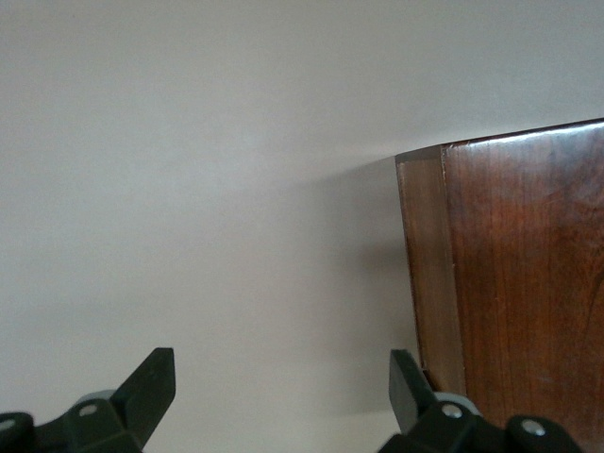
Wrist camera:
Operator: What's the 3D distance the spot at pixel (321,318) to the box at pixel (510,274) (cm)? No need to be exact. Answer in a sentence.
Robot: distance from the spot at pixel (321,318) to the box at pixel (510,274) is roughly 31 cm
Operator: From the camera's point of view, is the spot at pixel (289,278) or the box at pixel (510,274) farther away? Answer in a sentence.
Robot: Checking the box at pixel (510,274) against the spot at pixel (289,278), the farther from the camera turns out to be the spot at pixel (289,278).
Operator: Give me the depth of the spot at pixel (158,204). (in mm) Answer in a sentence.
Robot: From the viewpoint of this photo, the spot at pixel (158,204) is 569 mm away.
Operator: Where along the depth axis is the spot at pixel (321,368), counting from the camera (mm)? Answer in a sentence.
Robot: Looking through the camera, the spot at pixel (321,368) is about 595 mm away.
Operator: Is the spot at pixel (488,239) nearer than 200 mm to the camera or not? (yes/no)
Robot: no
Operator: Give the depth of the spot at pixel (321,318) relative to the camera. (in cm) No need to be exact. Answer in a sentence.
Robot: The distance from the camera to the spot at pixel (321,318) is 58 cm.
